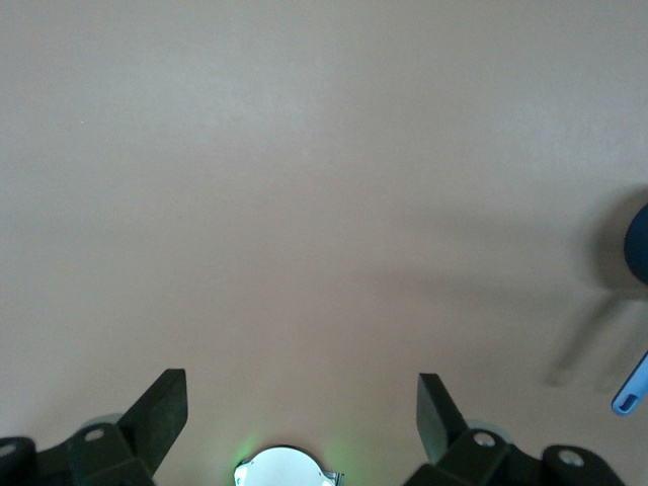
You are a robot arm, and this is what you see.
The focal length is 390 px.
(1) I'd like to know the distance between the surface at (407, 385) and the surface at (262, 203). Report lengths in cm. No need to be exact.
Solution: 39 cm
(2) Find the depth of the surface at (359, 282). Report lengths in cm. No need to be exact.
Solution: 63 cm
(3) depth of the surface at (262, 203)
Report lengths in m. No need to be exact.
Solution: 0.61 m
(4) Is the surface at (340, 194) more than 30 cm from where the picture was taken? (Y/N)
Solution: Y
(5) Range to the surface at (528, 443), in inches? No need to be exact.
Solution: 27 in
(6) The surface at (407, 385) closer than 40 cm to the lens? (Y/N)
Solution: N
